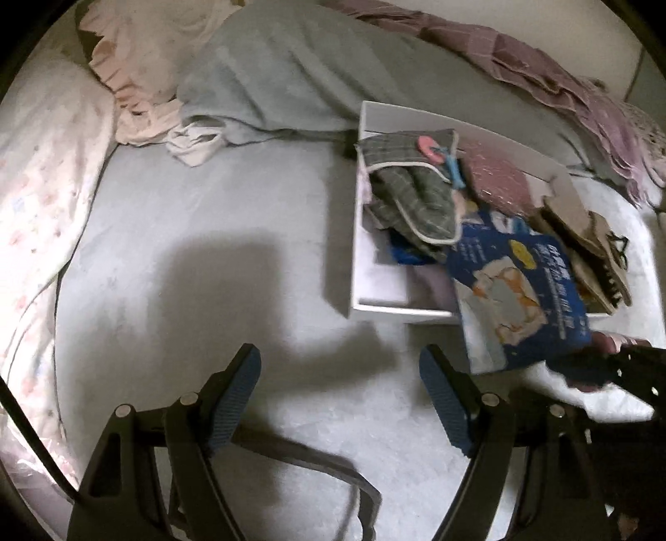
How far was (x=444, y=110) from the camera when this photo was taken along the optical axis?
0.21 m

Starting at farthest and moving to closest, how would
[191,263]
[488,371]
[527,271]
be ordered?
[191,263] > [527,271] > [488,371]

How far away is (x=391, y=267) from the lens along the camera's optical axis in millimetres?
179

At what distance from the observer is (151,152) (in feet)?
0.88

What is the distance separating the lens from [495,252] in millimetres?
153

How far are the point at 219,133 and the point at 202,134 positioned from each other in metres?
0.02

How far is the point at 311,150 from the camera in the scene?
0.25m

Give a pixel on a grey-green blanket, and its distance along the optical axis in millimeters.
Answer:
(291, 71), 189 millimeters

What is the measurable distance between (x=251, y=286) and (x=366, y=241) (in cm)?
9.2

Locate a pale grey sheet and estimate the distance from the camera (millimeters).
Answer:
(216, 233), 203 millimeters

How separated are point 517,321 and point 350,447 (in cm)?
13.0

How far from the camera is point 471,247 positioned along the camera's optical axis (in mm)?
157

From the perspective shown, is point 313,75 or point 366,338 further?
point 313,75

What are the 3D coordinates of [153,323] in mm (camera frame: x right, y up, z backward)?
(-153, -37, -168)

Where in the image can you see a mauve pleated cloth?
[541, 63]

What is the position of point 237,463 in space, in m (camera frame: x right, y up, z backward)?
(-0.068, -0.124, -0.129)

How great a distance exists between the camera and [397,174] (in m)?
0.15

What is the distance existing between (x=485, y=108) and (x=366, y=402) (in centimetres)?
31.2

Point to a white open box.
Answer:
(360, 233)

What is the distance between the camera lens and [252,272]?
7.39 inches

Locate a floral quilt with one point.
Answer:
(37, 200)

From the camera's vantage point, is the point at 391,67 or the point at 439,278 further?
the point at 391,67

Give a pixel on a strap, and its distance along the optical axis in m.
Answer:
[324, 470], 0.123 m
